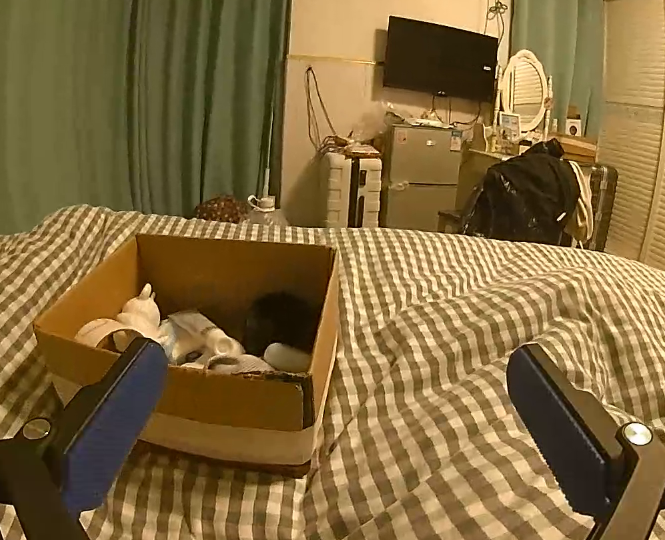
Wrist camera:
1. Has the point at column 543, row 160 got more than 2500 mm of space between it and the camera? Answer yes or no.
No
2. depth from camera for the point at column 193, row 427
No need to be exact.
258 mm
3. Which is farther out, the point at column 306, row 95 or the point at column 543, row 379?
The point at column 306, row 95
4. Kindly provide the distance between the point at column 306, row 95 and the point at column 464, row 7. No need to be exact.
1173 mm
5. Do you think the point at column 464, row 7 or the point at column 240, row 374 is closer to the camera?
The point at column 240, row 374
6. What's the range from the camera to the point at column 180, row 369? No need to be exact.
235 mm
